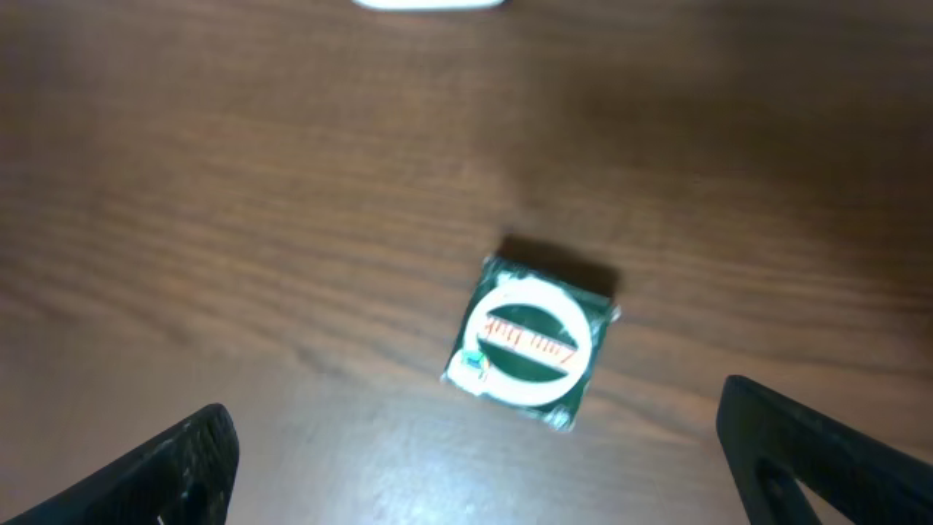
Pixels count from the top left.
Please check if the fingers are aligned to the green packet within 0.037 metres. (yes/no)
No
